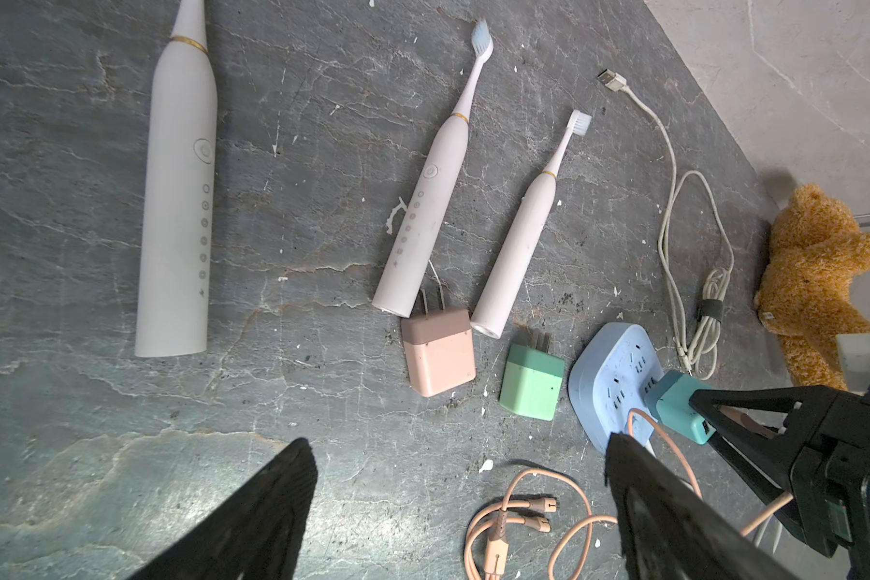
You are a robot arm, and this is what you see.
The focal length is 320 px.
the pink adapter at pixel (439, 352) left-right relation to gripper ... left
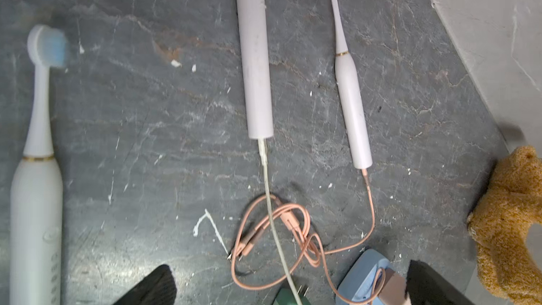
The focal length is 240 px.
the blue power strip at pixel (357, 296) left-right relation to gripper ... right
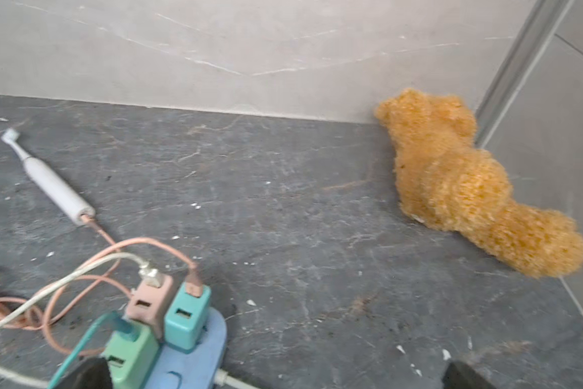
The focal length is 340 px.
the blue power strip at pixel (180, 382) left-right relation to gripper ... left
